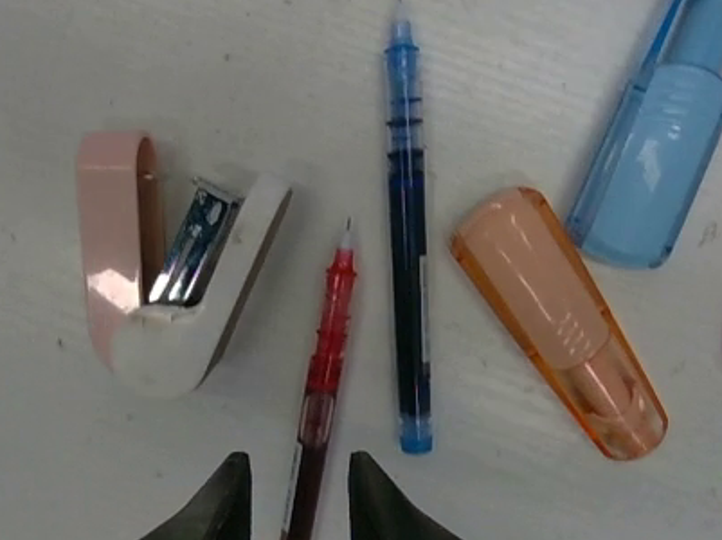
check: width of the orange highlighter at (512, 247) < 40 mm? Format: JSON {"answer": true}
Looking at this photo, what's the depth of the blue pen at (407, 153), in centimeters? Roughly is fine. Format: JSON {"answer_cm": 18}
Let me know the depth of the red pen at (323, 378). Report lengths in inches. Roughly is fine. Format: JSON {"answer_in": 8}
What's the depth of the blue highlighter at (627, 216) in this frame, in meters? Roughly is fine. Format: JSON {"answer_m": 0.18}
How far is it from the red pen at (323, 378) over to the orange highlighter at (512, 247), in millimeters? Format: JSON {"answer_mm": 62}
